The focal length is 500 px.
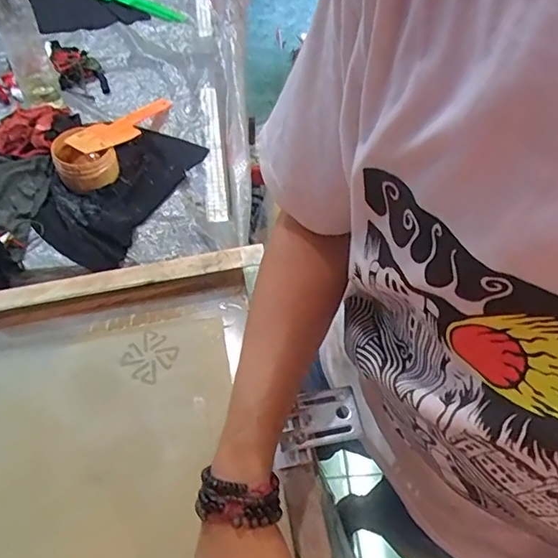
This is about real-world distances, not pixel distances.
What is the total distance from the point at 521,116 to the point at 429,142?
0.163 ft

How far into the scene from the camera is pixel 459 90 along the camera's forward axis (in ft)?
0.743

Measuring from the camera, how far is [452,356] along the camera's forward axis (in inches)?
12.77

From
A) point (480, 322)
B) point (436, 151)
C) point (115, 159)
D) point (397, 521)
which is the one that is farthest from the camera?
point (397, 521)

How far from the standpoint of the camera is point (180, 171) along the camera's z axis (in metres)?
0.783

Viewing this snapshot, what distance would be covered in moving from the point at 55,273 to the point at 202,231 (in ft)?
0.706

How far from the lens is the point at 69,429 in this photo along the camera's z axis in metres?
0.531

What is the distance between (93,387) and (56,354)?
6.6 cm

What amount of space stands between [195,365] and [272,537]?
24.1cm

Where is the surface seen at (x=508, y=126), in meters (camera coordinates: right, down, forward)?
(0.097, -0.065, 0.211)

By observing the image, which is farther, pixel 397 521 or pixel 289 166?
pixel 397 521

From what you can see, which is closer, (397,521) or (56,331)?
(56,331)

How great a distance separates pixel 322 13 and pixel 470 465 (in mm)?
323

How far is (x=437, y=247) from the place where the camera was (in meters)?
0.276

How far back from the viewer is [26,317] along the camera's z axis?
60.5 cm

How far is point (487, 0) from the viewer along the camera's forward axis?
0.208 m

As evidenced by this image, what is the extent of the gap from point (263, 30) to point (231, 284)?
7.692ft

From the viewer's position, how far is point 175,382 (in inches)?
22.27

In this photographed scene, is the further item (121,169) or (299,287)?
(121,169)

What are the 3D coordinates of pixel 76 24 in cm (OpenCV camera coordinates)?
(-40.6, -51.0, 97.9)

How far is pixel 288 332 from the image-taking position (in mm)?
403

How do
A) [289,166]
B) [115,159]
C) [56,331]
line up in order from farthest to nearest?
[115,159] > [56,331] > [289,166]

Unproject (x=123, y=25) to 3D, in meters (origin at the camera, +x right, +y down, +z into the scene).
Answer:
(-0.320, -0.523, 1.011)
